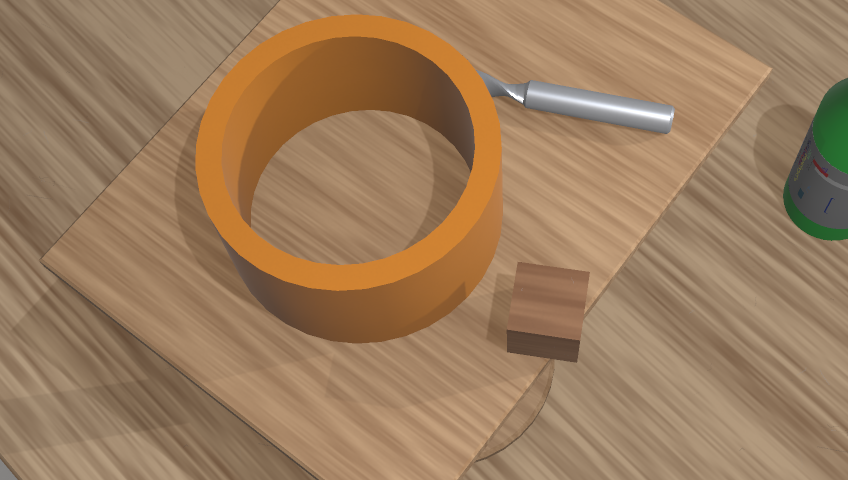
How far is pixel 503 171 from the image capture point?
17.60 inches

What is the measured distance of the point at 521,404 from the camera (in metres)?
0.63

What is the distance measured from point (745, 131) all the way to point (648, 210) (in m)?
0.27

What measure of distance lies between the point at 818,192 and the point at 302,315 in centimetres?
31.0

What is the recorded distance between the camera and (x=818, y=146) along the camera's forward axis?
60.0 centimetres

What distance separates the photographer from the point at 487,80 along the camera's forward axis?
451 mm

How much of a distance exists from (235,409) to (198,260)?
0.174ft

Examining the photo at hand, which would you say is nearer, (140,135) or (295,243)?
(295,243)

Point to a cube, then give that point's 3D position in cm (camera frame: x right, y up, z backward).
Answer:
(547,311), at (3.7, -2.1, -40.4)

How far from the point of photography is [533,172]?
446 millimetres

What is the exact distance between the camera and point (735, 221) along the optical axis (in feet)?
2.19

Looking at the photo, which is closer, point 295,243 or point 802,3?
point 295,243

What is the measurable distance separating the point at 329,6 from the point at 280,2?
0.02 meters

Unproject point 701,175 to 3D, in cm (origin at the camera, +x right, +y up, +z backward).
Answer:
(14.0, 3.3, -67.9)

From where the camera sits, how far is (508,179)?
44.6 cm

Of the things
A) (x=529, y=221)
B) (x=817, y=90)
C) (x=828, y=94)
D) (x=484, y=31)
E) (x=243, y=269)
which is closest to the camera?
(x=243, y=269)

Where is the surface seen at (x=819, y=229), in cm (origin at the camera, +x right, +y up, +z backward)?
(19.2, 0.5, -65.3)

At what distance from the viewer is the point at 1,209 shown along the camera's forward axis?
2.284 ft
